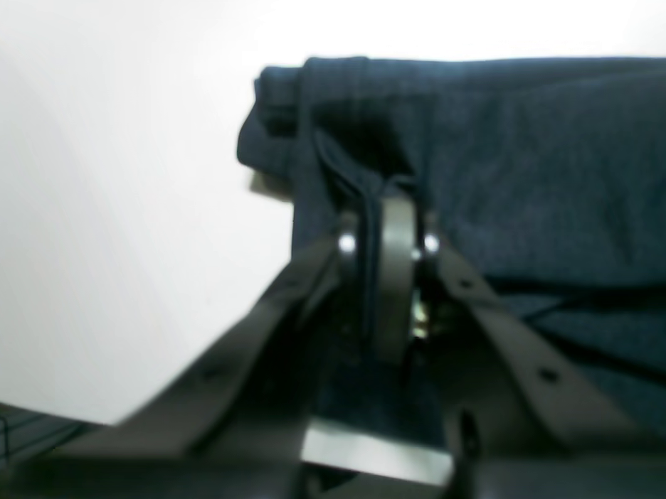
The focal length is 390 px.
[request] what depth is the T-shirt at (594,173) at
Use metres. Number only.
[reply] 0.111
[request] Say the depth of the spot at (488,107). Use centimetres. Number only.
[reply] 12.2
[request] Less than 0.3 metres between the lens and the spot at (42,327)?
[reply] yes
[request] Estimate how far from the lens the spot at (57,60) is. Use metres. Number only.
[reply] 0.209
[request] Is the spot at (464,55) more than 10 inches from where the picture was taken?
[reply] no
